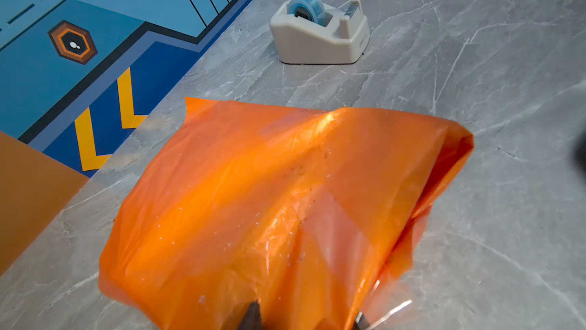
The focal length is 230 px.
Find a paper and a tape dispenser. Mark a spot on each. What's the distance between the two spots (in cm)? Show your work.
Paper: at (268, 197), depth ≈ 11.8 cm
Tape dispenser: at (317, 37), depth ≈ 26.9 cm
Offset across the image ≈ 17.1 cm
Depth offset = 26.9 − 11.8 = 15.1 cm
Straight-line distance = √(offset across the image² + depth offset²) = √(17.1² + 15.1²) = 22.8 cm
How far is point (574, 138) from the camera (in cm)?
16.1
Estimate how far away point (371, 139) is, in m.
0.114
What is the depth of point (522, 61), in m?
0.203
